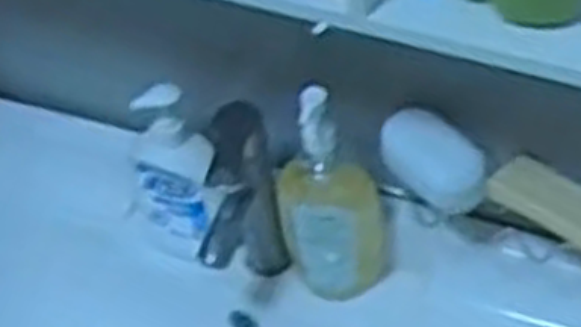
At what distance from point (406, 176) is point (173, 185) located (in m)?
0.285

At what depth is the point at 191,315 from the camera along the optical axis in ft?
3.916

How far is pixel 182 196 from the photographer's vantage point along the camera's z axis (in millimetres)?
1192

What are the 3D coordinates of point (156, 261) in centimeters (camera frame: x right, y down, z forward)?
(-13.6, 9.9, 120.2)

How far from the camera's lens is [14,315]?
4.021ft

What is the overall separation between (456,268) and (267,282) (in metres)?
0.195

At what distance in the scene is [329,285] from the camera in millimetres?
1152

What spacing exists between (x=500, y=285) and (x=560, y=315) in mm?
68

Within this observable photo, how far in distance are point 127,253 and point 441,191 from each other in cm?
37.7

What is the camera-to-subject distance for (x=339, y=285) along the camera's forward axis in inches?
45.27

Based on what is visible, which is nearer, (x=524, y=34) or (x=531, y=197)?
(x=524, y=34)

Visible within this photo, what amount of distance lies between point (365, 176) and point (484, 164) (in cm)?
12.2

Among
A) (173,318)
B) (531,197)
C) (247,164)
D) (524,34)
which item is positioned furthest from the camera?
(173,318)

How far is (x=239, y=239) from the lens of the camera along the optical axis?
1.161 metres

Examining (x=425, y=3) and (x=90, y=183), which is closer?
(x=425, y=3)

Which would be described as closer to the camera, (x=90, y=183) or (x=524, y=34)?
(x=524, y=34)

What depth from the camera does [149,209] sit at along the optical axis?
3.998 ft

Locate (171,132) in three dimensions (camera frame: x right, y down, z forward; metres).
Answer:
(-0.116, -0.030, 1.158)

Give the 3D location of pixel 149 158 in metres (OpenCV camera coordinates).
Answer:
(-0.139, -0.005, 1.170)

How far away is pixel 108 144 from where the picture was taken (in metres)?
1.244

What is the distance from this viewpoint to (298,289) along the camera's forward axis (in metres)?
1.186

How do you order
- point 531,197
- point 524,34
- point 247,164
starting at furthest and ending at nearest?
point 247,164 → point 531,197 → point 524,34

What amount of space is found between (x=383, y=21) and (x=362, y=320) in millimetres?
389
